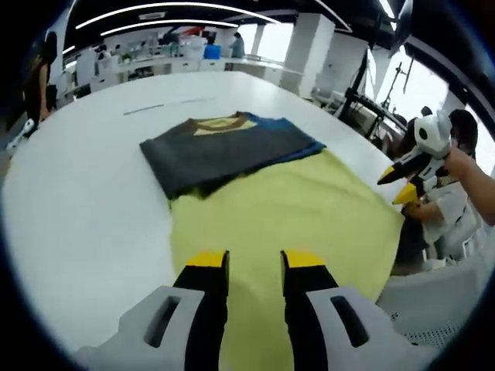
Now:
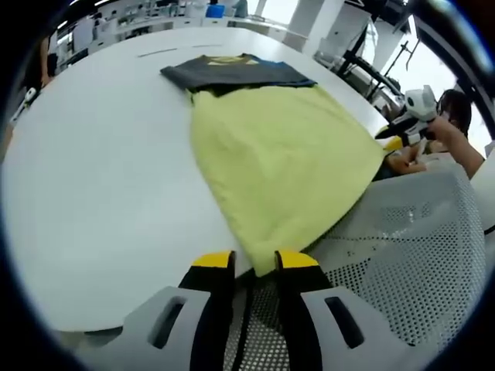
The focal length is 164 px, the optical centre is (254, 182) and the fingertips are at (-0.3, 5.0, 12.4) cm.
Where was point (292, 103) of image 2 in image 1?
[298, 190]
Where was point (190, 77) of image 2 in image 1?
[170, 168]
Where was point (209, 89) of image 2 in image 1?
[193, 190]
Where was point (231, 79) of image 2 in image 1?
[221, 168]
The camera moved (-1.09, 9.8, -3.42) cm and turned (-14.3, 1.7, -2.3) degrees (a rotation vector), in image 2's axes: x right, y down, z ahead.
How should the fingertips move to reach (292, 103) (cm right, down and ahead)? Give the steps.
Match in image 1: (298, 190)
Lens distortion: too large to triangulate
Estimated depth ≈ 26.2 cm
Right of the camera ≈ 6.8 cm
Down from the camera ≈ -14.1 cm
Offset = (right, down, depth) - fingertips = (6.8, -14.1, 26.2) - (-0.3, 5.0, 12.4) = (7.1, -19.1, 13.8) cm
Is that point where the fingertips would close? no
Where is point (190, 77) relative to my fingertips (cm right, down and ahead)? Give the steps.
Match in image 1: (170, 168)
Lens distortion: too large to triangulate
Estimated depth ≈ 21.2 cm
Right of the camera ≈ -10.3 cm
Down from the camera ≈ -17.0 cm
Offset = (right, down, depth) - fingertips = (-10.3, -17.0, 21.2) - (-0.3, 5.0, 12.4) = (-10.0, -22.0, 8.8) cm
Is that point where the fingertips would close? no
